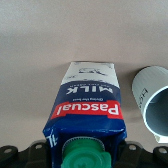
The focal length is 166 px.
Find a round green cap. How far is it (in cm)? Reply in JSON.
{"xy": [86, 162], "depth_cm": 11.3}
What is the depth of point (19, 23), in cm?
27.3
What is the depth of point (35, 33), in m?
0.278
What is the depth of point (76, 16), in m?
0.269
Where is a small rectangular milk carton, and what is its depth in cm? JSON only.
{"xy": [87, 117], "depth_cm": 12.6}
